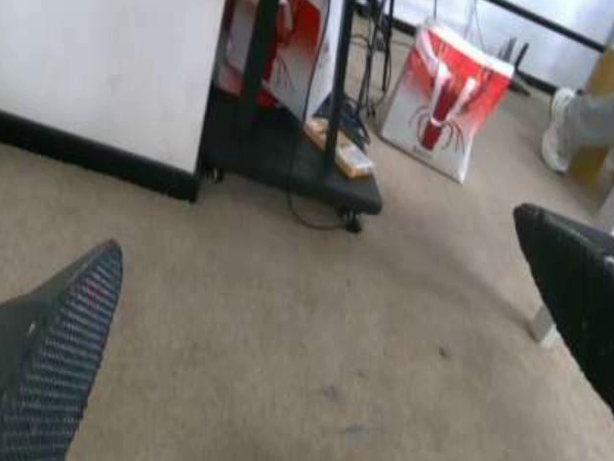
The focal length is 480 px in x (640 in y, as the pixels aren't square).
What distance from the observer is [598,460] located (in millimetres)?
853

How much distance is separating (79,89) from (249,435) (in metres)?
0.534

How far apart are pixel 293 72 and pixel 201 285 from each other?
0.454 metres

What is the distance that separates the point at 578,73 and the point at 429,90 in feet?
7.109

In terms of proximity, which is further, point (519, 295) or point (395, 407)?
point (519, 295)

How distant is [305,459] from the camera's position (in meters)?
0.630

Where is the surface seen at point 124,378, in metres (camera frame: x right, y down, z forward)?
(-0.236, 0.145, 0.605)

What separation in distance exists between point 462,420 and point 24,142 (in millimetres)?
841

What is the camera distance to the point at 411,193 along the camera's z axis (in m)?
1.303

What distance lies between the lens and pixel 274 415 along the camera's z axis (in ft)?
2.159

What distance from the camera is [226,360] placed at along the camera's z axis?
688 millimetres

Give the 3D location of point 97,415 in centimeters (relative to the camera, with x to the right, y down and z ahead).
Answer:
(-25.2, 16.7, 55.9)

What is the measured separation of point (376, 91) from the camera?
1818 mm

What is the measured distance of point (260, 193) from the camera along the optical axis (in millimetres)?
1019

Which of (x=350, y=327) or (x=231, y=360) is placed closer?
(x=231, y=360)

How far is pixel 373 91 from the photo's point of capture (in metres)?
1.806

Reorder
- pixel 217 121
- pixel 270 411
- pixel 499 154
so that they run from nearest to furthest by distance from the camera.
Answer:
pixel 270 411 < pixel 217 121 < pixel 499 154

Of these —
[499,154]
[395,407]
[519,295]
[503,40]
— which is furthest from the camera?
[503,40]

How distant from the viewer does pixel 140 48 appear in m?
0.779

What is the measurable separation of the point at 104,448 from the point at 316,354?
0.341m

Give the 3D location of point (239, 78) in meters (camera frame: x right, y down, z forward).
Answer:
(-0.161, -0.274, 1.120)

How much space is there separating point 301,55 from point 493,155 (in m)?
1.073

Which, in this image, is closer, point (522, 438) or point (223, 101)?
point (522, 438)
